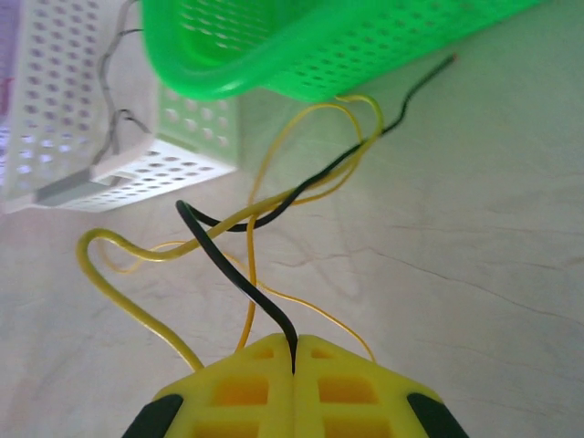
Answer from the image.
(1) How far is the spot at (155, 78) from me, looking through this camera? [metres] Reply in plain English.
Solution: From the lens, the spot at (155, 78) is about 0.204 m away.
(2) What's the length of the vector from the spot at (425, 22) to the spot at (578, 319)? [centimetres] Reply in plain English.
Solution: The vector from the spot at (425, 22) to the spot at (578, 319) has a length of 14.5 cm.
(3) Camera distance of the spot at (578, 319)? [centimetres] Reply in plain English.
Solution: The distance from the camera to the spot at (578, 319) is 15.2 cm.
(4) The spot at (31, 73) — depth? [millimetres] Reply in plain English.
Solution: Looking through the camera, the spot at (31, 73) is about 337 mm away.
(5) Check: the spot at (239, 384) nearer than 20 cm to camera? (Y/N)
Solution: Y.
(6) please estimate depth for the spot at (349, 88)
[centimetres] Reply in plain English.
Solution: From the viewpoint of this photo, the spot at (349, 88) is 21.9 cm away.
